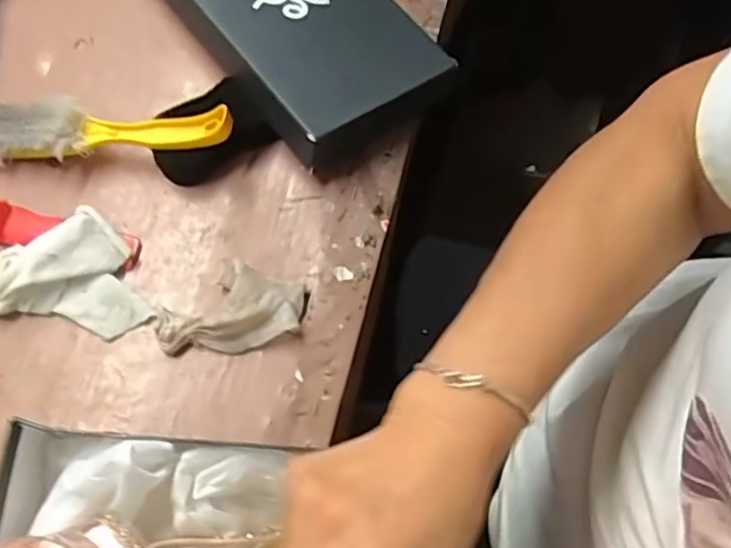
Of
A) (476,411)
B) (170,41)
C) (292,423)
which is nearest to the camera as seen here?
(476,411)

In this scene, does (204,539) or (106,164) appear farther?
(106,164)

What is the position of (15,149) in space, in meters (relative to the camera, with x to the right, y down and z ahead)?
(-0.296, -0.105, 0.534)

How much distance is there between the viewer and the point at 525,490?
0.42 metres

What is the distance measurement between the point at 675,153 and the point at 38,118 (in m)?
0.48

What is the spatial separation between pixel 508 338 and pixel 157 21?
1.638 ft

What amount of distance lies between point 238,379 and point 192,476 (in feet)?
0.36

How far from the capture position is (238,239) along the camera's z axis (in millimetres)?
551

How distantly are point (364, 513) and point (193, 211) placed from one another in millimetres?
380

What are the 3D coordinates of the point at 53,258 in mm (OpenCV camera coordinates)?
(-248, -11, 500)

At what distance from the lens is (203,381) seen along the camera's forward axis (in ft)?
1.65

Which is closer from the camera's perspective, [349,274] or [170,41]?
[349,274]

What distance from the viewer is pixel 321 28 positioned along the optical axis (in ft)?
1.93

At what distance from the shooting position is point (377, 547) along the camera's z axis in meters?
0.23

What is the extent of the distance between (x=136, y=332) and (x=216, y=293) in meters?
0.07

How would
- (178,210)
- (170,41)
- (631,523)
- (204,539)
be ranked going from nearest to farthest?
(631,523)
(204,539)
(178,210)
(170,41)

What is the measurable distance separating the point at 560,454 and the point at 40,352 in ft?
1.30

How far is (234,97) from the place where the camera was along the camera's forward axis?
561 millimetres

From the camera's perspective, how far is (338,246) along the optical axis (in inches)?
21.78

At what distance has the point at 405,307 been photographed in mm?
897

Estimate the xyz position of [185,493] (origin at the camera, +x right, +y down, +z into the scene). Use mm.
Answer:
(-116, 141, 401)

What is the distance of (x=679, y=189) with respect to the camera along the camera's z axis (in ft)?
1.01

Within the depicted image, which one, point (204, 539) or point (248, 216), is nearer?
point (204, 539)
